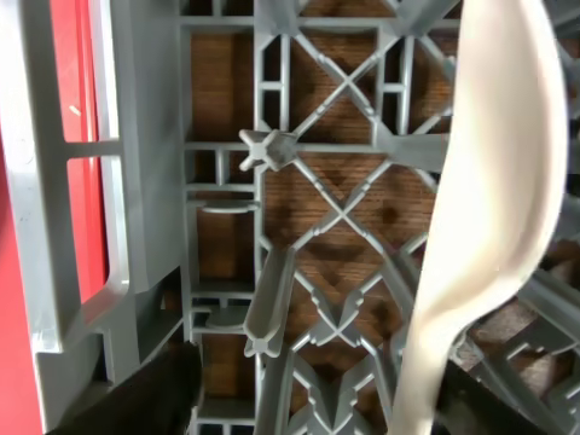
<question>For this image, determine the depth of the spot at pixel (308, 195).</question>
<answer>about 18.8 centimetres</answer>
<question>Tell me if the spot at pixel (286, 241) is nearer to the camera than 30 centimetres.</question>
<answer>yes</answer>
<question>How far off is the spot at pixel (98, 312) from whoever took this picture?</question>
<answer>about 12.6 centimetres</answer>
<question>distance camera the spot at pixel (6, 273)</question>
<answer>about 21.2 centimetres</answer>
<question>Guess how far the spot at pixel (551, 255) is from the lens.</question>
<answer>about 18.5 centimetres</answer>
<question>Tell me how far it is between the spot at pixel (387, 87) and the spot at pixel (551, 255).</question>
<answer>about 11.4 centimetres</answer>
